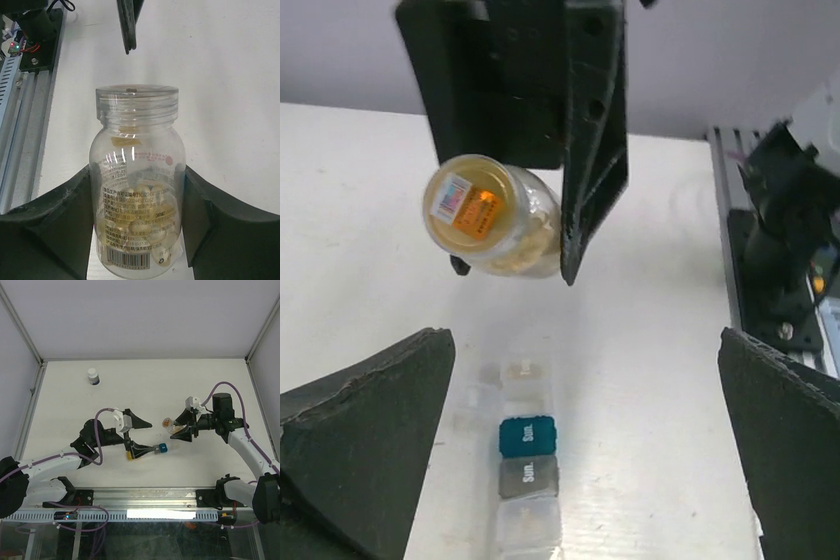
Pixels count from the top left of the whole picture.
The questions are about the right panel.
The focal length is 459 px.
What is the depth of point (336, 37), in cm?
65.8
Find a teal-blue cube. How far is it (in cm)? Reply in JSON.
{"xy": [526, 435], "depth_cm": 32.3}
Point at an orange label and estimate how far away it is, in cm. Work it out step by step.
Pixel: (475, 204)
Edge pixels: (465, 235), (490, 191)
Size in the image = √((490 - 465)² + (235 - 191)²) = 51 px
True size ≈ 1.9 cm
Depth = focal length × true size / size in the image = 459 × 1.9 / 51 = 17.1 cm
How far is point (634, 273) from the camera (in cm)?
47.0
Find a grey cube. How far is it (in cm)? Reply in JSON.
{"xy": [528, 476], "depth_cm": 30.4}
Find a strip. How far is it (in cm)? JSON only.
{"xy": [526, 525], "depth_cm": 30.1}
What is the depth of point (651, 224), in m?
0.525
